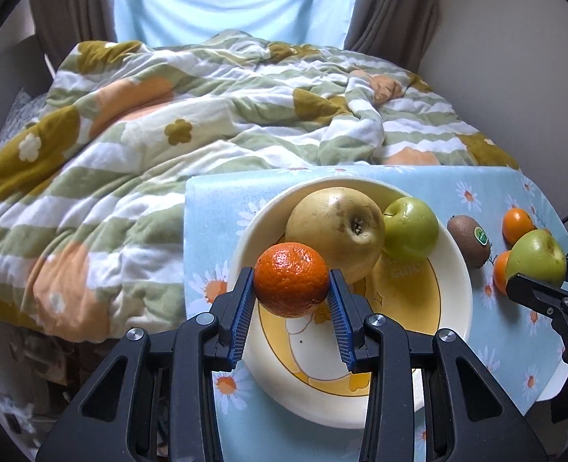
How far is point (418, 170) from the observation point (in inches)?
10.83

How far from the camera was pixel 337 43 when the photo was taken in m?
1.093

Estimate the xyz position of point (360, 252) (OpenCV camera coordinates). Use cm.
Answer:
(4.6, 1.4, 14.1)

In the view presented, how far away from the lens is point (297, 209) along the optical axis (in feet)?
0.523

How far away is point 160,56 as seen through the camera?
0.468 m

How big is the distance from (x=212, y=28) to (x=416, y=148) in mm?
1154

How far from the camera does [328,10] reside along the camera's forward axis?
2.918ft

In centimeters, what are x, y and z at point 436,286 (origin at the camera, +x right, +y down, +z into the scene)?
(14.0, 5.4, 18.5)

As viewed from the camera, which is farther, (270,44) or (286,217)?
(270,44)

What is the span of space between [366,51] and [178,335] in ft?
4.858

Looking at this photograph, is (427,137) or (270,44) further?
(270,44)

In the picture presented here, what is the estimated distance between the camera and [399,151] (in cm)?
54.4

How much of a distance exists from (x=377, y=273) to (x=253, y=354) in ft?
0.397

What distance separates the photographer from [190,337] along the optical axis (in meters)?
0.071

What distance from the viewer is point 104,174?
40.4 centimetres

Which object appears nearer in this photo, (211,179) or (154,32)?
(211,179)

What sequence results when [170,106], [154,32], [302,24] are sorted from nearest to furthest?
1. [170,106]
2. [154,32]
3. [302,24]

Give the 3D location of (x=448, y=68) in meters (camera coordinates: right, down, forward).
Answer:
(0.848, -0.819, 0.792)

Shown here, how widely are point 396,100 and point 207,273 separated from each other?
2.874 ft

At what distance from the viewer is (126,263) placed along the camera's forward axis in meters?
0.333

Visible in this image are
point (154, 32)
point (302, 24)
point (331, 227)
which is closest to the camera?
point (331, 227)

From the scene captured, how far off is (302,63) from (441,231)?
33.72 inches

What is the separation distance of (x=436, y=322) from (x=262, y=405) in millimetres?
157
